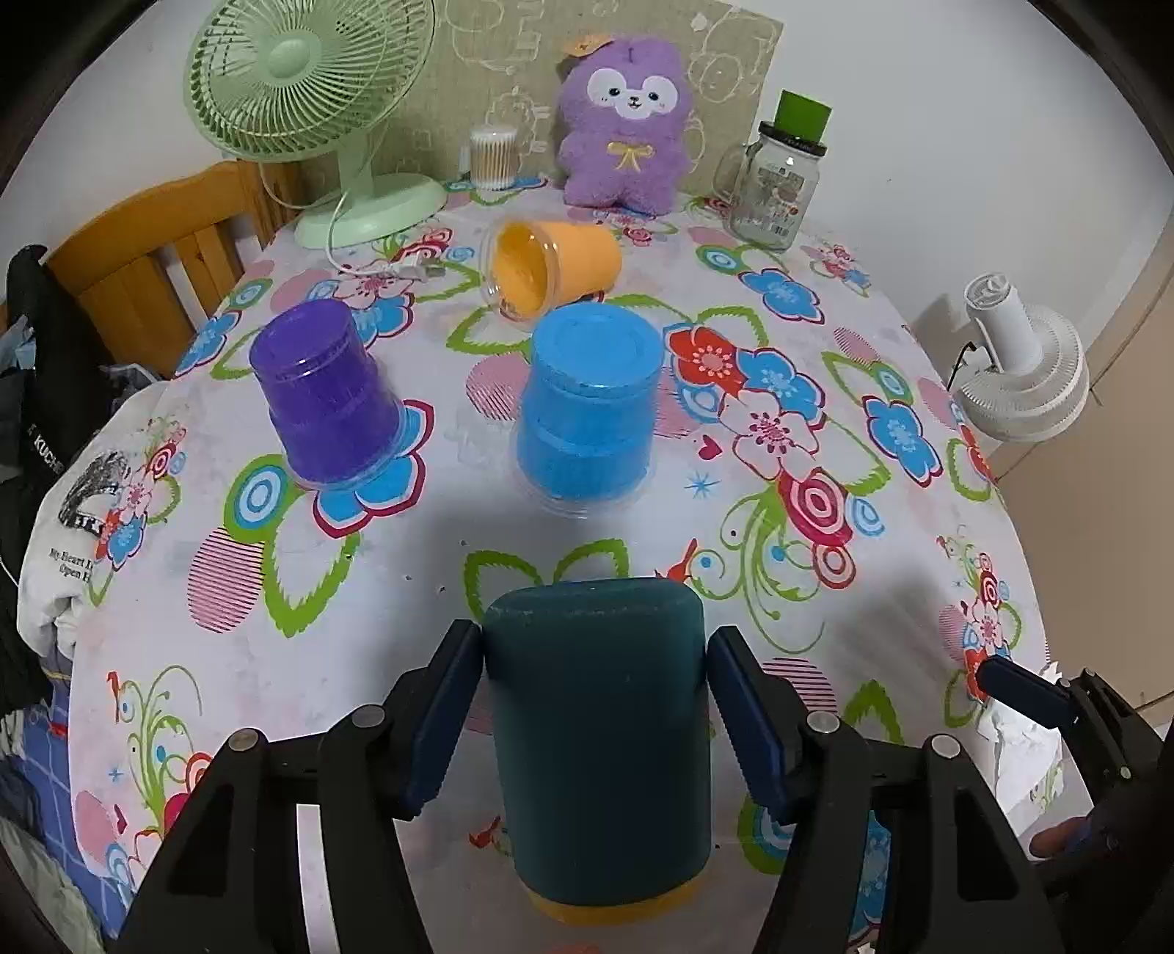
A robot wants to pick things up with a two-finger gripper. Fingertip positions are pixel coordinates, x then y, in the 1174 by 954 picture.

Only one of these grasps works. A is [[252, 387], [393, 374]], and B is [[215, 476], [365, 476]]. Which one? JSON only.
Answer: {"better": "A", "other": "misses"}

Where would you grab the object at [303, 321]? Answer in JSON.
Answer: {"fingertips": [[253, 425], [391, 348]]}

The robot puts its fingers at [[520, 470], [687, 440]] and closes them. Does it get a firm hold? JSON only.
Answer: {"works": false, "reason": "slips"}

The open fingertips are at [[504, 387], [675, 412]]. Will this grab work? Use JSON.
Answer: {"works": true}

